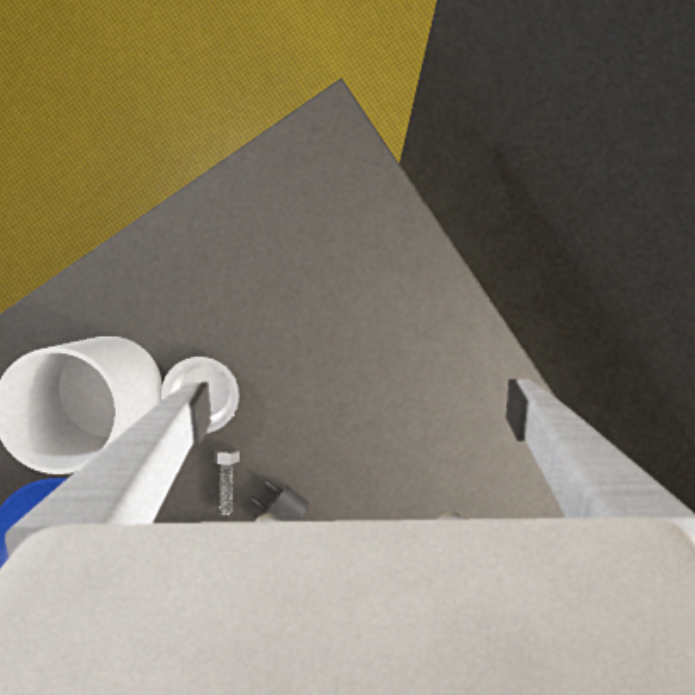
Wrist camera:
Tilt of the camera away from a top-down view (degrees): 8 deg
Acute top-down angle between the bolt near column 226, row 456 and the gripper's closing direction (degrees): 88 deg
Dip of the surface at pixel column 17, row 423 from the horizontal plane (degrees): 90 deg
